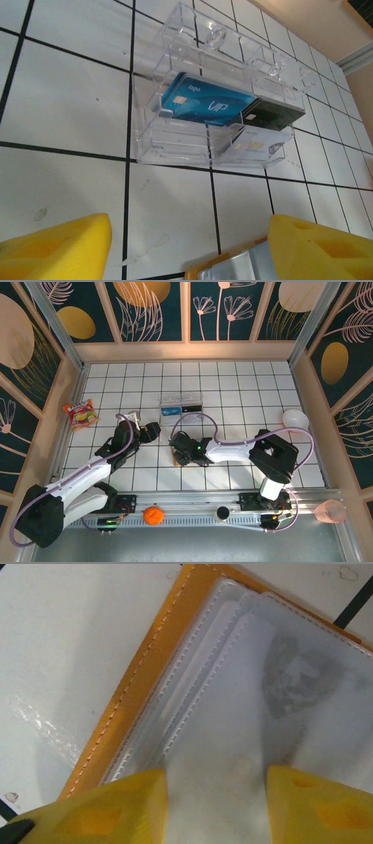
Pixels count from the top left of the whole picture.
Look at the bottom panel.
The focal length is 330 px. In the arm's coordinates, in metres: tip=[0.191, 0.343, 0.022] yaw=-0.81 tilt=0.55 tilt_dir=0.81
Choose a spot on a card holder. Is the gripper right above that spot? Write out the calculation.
Card holder: at (149, 667)
Where the gripper would land: (215, 783)
Error right in the image ≈ -0.020 m
Error up in the image ≈ 0.034 m
Image right, in the arm's axes = (cos(yaw), sin(yaw)) = (cos(-0.81), sin(-0.81)) = (0.689, -0.724)
Image up, in the arm's axes = (-sin(yaw), cos(yaw)) = (0.724, 0.689)
Move = error right * image right + error up * image up = -0.020 * (0.689, -0.724) + 0.034 * (0.724, 0.689) = (0.011, 0.038) m
Goal = tip + move = (0.191, 0.343) + (0.011, 0.038) = (0.202, 0.381) m
Distance to move = sqrt(0.011^2 + 0.038^2) = 0.040 m
Lined up (within 0.02 m)? 0.040 >= 0.02, so no
